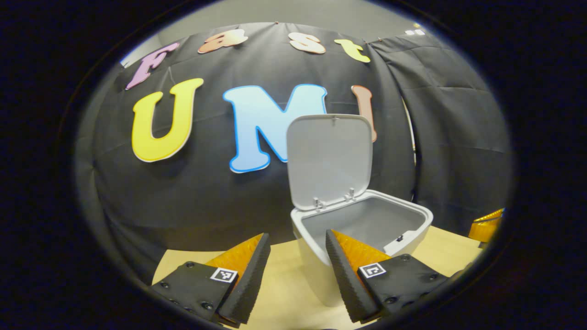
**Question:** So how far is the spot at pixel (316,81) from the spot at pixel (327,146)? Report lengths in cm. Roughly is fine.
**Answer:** 48 cm

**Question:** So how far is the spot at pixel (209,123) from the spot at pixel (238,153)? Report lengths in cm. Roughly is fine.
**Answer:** 17 cm

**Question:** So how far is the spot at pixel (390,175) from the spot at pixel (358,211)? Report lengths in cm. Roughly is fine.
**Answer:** 57 cm

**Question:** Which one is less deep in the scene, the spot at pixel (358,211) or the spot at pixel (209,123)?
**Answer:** The spot at pixel (358,211)

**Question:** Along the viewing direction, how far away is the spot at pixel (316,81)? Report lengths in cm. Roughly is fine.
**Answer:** 55 cm

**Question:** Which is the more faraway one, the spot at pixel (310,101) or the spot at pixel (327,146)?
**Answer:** The spot at pixel (310,101)

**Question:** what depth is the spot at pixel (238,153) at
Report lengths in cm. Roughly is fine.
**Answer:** 47 cm

